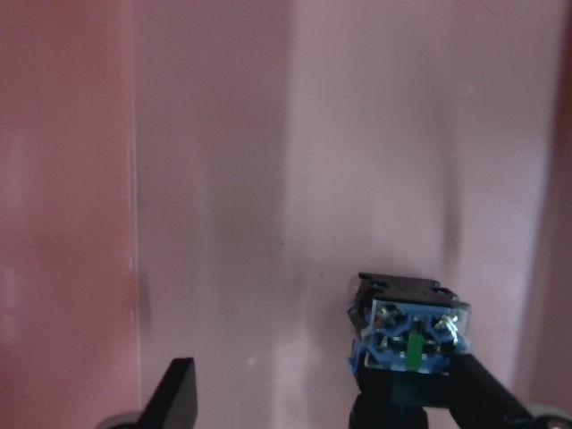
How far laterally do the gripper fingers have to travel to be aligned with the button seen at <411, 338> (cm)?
It comes to 2.6 cm to the right.
